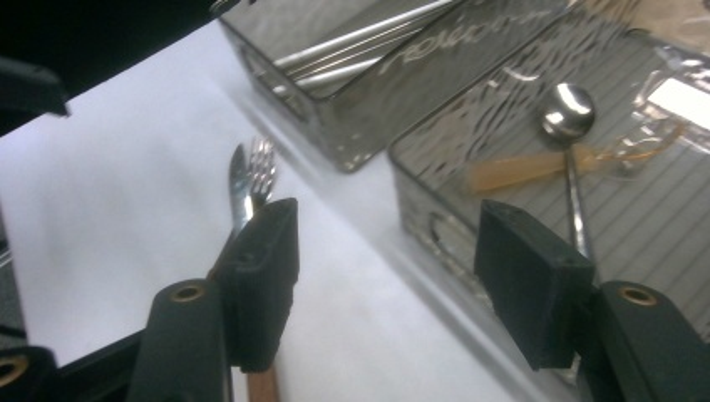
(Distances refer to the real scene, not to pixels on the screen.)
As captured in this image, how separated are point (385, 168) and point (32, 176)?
31.7cm

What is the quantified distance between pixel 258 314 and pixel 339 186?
0.651 feet

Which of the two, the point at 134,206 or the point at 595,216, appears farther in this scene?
the point at 134,206

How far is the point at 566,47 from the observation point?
0.236 m

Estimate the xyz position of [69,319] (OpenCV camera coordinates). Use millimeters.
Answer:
(-195, 80, 247)

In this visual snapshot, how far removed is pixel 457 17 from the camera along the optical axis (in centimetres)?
22.9

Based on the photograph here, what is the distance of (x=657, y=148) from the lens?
0.767ft

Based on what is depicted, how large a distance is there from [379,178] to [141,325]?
0.187 meters

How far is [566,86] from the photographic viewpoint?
0.810 ft

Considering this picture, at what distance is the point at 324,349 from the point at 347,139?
13.0cm

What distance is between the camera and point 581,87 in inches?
9.69

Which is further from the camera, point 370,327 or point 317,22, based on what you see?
point 317,22

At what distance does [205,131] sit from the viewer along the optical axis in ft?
1.035

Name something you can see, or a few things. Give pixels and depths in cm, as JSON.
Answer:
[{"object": "fork tines", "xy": [262, 164], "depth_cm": 28.3}]

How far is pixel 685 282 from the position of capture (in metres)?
0.193

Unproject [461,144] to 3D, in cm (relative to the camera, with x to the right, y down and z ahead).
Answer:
(6.8, -3.6, 23.0)

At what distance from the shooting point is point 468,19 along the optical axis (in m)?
0.236
